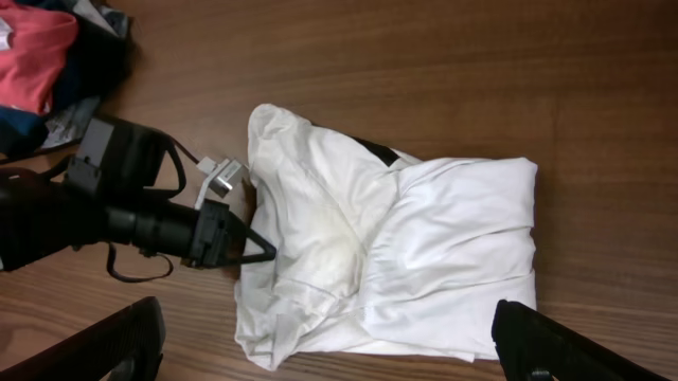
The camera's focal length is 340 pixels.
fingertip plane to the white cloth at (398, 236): 22.6 cm
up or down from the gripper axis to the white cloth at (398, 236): Down
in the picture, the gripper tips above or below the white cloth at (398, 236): Below
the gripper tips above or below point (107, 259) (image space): Below
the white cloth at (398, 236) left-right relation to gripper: Right
